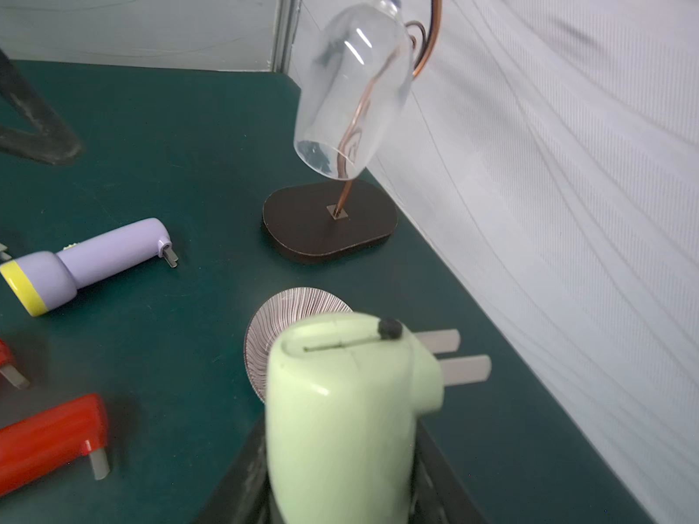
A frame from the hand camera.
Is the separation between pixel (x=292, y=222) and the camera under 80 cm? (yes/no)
yes

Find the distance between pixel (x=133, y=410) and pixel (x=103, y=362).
approx. 5 cm

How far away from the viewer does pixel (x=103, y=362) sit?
approx. 26 cm

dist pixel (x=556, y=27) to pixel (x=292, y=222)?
approx. 37 cm

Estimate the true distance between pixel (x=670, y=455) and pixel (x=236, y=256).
approx. 57 cm

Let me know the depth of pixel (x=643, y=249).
approx. 34 cm

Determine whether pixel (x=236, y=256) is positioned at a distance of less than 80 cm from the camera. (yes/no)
yes

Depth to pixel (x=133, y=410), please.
approx. 25 cm

